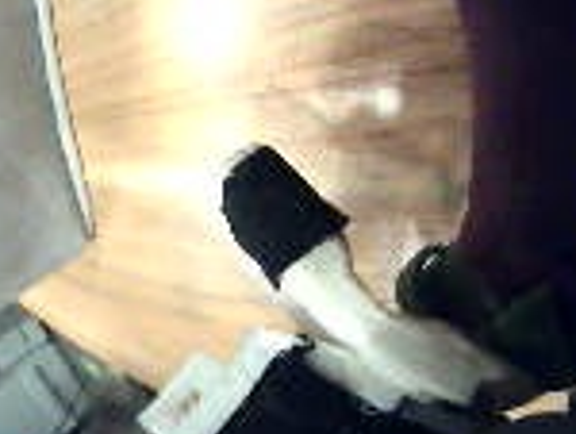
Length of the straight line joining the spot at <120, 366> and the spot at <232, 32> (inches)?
12 in
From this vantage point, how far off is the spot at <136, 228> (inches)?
6 in
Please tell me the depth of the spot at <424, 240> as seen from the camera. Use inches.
4 in
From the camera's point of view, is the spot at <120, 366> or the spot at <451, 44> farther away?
the spot at <120, 366>
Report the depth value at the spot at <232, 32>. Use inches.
3 in
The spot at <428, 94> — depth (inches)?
3 in
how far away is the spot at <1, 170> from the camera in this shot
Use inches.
3 in
